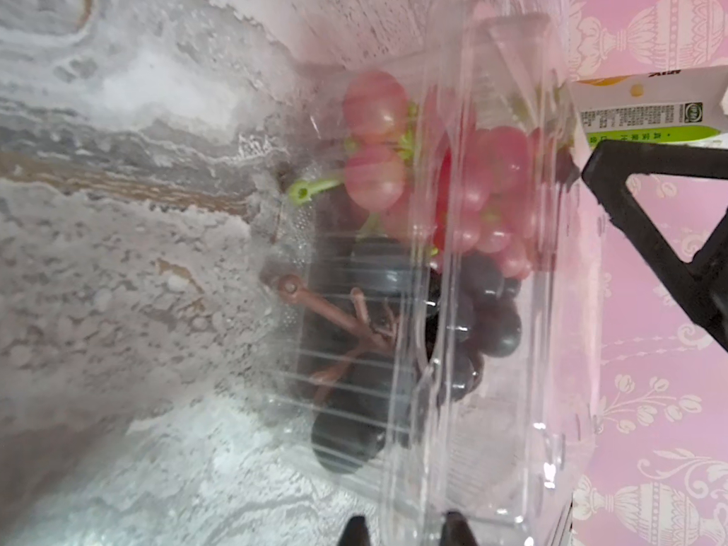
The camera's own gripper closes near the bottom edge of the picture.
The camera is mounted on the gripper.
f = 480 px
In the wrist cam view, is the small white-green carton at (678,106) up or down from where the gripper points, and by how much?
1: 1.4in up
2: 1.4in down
1
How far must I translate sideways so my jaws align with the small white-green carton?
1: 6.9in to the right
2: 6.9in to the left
1
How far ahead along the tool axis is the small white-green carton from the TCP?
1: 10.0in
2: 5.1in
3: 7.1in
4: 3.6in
1
